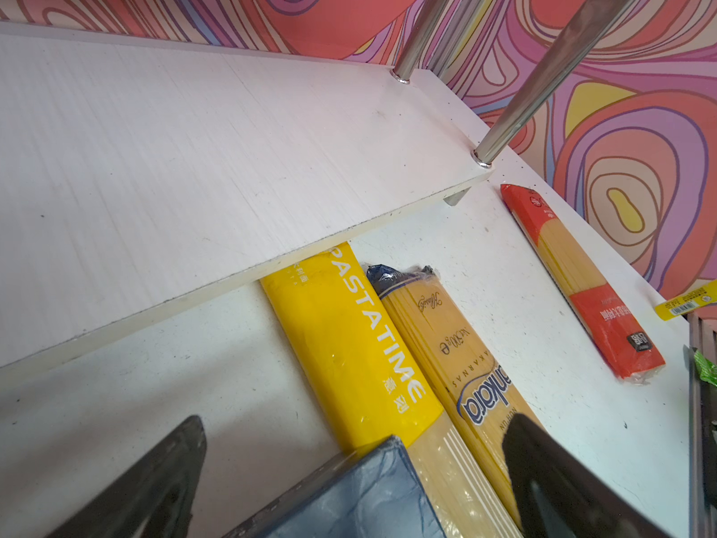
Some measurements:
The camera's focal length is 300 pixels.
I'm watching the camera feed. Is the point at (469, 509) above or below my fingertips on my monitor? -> Below.
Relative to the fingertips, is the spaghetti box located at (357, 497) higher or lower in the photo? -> Lower.
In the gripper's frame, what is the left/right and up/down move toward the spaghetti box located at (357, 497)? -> 0.3 centimetres to the right and 4.2 centimetres down.
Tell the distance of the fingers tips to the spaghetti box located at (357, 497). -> About 4.2 centimetres.
